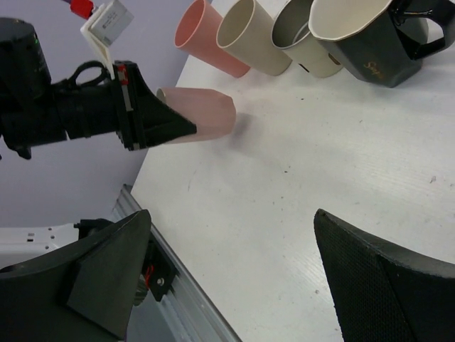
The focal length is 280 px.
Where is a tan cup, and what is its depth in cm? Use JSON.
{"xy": [244, 32], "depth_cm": 36.2}
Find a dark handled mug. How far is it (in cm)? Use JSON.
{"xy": [377, 37], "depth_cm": 22.7}
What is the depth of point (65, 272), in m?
0.074
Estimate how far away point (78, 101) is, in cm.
28.4
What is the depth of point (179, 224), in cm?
53.9
